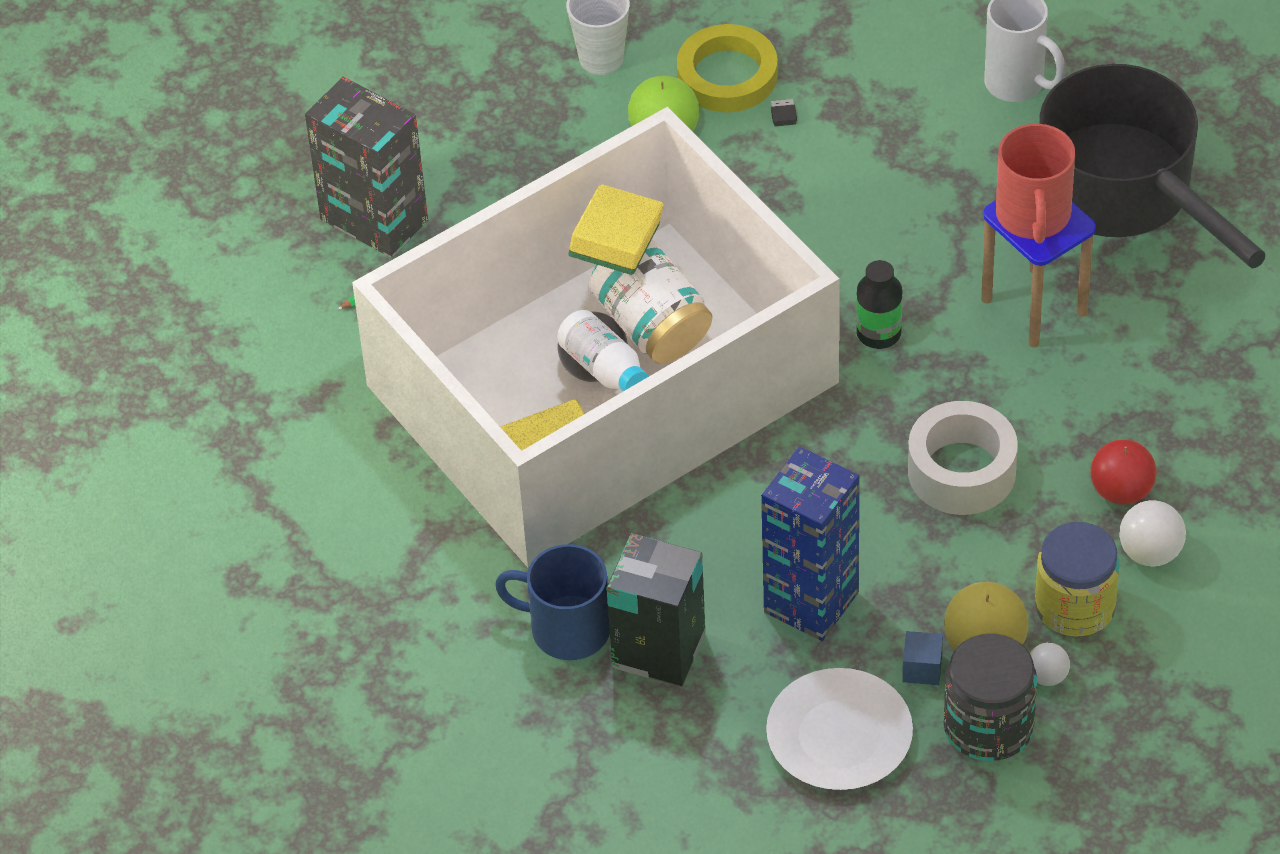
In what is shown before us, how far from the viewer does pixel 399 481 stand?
14.167ft

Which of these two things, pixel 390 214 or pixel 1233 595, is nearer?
pixel 1233 595

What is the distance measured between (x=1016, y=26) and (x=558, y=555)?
885 mm

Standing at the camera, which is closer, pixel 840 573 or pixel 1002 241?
pixel 840 573

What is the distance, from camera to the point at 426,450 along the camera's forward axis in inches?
170.70

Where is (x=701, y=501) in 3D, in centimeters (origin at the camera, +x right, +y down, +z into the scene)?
(6.4, 7.7, 428.8)

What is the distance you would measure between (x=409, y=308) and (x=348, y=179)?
197mm

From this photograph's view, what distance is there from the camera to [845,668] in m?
4.135

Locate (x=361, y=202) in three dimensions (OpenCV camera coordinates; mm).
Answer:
(-300, -241, 4463)

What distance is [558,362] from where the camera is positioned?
440.5 cm

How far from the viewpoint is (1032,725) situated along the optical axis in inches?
160.30

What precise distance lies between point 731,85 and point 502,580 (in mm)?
744

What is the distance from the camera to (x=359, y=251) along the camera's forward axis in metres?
4.515

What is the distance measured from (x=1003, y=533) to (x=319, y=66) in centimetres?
99.9

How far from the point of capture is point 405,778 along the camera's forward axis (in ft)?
13.420

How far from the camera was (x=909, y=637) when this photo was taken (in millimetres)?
4128

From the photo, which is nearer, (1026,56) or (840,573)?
(840,573)
